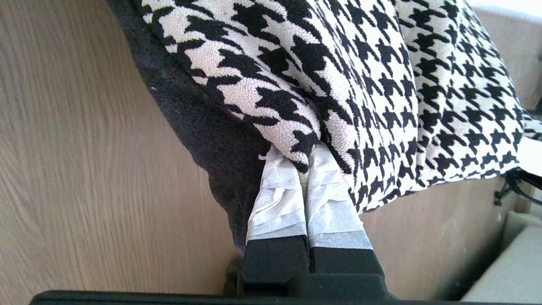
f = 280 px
**If you measured from the camera, how much farther would the surface at (521, 209) be than the surface at (409, 291)?**
0.48m.

**Depth to the surface at (504, 209), please.**
1.73m.

